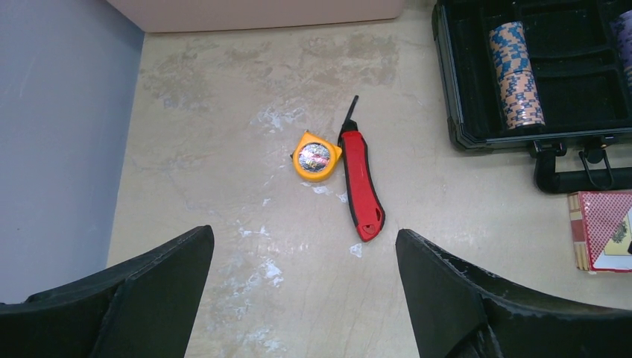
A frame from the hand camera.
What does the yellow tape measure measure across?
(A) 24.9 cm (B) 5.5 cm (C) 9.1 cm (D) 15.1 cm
B

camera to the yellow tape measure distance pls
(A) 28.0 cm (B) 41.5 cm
B

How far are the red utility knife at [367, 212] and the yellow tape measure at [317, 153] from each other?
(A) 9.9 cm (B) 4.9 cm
A

